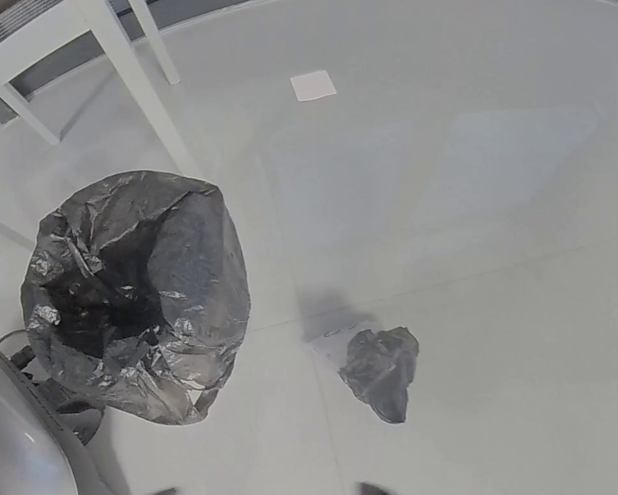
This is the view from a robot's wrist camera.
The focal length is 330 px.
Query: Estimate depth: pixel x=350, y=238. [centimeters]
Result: 54.8
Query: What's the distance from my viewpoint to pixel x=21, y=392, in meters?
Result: 0.264
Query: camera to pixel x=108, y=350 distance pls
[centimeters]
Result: 24.9
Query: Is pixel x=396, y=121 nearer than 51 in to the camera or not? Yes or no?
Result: Yes
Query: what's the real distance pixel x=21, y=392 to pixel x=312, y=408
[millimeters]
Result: 379
